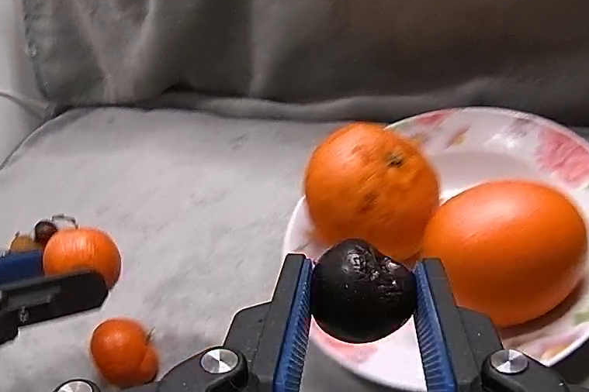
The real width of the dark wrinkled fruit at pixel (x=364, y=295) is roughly 26 mm.
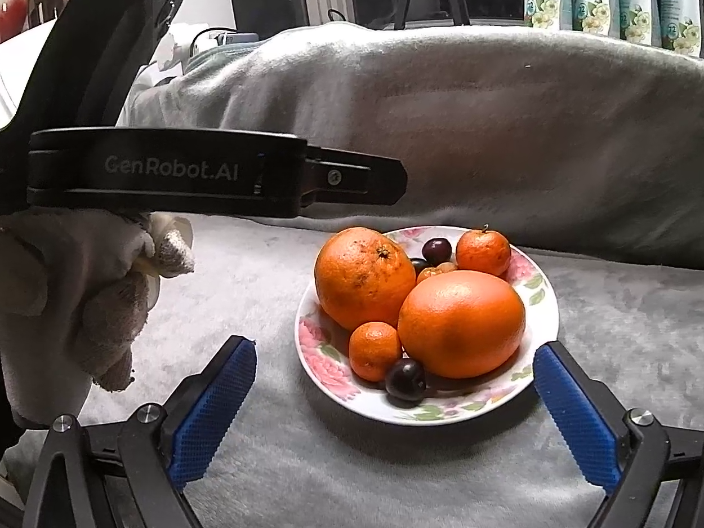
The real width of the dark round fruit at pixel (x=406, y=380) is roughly 22 mm.
